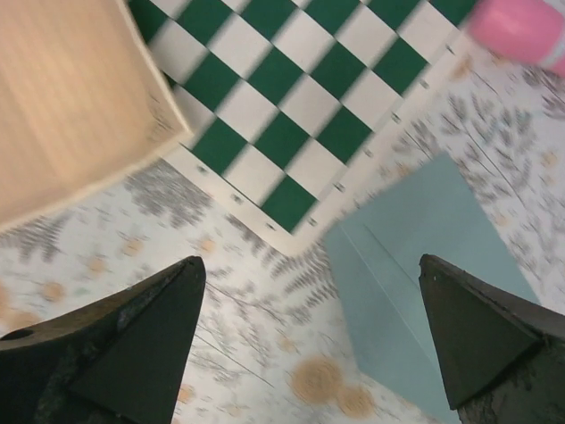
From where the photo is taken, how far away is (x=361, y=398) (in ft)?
1.11

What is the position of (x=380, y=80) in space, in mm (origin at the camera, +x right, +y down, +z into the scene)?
(82, -109, 317)

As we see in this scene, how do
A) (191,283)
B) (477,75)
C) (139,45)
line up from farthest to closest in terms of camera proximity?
(477,75), (139,45), (191,283)

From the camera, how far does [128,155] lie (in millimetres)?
328

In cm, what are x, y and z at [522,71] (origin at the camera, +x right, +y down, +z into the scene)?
(20.5, -12.0, 31.3)

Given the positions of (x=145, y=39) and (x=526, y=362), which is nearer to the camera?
(x=526, y=362)

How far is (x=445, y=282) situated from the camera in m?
0.12

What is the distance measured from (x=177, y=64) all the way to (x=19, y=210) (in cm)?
17.8

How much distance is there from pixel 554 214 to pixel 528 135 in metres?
0.07

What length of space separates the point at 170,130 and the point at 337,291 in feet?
0.62

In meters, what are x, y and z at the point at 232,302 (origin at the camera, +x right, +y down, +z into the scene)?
(-0.042, 0.078, 0.335)

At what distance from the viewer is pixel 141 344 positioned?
99 millimetres

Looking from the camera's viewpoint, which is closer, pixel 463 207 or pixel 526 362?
pixel 526 362

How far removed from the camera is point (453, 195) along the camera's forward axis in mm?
322

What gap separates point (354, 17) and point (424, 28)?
5.9cm

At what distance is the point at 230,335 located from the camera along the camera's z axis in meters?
0.34

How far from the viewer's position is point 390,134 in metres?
0.32

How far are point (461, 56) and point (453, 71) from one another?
0.01m

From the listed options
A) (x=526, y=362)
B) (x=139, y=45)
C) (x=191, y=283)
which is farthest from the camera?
(x=139, y=45)

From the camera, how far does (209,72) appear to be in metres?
0.32

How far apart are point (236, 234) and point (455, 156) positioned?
0.20 m

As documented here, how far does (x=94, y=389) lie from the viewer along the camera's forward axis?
0.08 meters

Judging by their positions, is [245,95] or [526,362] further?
[245,95]
